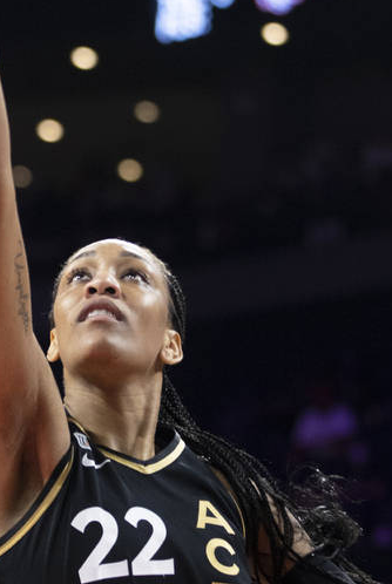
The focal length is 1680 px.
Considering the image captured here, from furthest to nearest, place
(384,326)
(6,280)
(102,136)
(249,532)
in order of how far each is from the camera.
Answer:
(102,136), (384,326), (249,532), (6,280)

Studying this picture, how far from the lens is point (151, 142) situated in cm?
2370

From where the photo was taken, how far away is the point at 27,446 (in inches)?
112

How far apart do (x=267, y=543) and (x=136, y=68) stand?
1938cm

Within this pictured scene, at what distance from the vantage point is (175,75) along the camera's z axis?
2224 centimetres

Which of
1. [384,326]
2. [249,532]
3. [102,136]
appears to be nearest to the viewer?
[249,532]

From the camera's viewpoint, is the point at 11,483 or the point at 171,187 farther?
the point at 171,187

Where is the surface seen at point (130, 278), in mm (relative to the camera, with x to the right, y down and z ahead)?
(-122, -25, 3148)

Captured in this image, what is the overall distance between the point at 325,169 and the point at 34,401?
18392mm

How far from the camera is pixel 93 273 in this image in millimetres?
3136

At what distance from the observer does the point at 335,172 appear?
20868 mm

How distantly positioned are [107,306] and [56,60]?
1953 cm

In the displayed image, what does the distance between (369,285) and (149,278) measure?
56.3 feet

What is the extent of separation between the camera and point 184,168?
23.5 meters

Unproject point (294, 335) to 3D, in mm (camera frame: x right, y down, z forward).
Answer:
(1193, 538, 20475)

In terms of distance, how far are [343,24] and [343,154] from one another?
1.84 m

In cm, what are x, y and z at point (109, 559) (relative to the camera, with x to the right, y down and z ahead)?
(-14, 44, 274)

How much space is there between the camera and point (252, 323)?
20.9 metres

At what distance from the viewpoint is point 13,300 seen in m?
2.71

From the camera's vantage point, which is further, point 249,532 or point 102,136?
point 102,136

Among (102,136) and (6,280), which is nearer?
(6,280)

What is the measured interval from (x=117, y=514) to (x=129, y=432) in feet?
0.97

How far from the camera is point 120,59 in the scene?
22.1m
